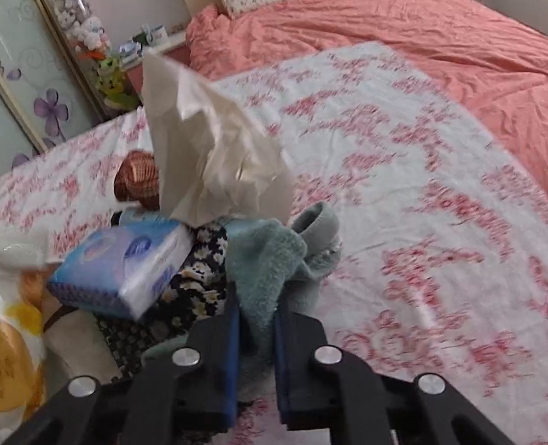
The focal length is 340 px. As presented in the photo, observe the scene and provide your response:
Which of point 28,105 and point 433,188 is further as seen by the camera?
point 28,105

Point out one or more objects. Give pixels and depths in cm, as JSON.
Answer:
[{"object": "teal cloth", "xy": [270, 263], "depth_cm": 11.4}, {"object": "blue tissue pack", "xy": [128, 269], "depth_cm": 13.8}, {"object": "crumpled tissue", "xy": [215, 149], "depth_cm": 14.7}, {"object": "yellow-and-white wrapper", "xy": [3, 334], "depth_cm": 12.6}, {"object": "pink duvet", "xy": [423, 34], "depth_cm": 100.0}]

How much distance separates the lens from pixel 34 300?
14.3 cm

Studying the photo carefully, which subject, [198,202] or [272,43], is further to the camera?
[272,43]

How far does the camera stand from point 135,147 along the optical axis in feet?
1.082

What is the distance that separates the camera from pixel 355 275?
177 mm

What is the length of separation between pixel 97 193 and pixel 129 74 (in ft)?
5.807

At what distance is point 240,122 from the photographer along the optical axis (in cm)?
16.1

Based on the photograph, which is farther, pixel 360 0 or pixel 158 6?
pixel 158 6

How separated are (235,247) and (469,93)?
0.830 metres

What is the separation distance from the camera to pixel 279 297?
11.1 cm

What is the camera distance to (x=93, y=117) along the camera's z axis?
204.7 cm

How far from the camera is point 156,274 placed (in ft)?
0.460

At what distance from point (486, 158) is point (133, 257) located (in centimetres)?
23.8

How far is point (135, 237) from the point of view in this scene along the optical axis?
6.32 inches

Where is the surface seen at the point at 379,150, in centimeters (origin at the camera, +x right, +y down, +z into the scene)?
(7.9, -5.3, 23.9)

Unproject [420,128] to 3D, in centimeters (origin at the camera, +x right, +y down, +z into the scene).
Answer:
(11.9, -7.4, 24.6)

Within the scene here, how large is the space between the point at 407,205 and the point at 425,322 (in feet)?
0.258
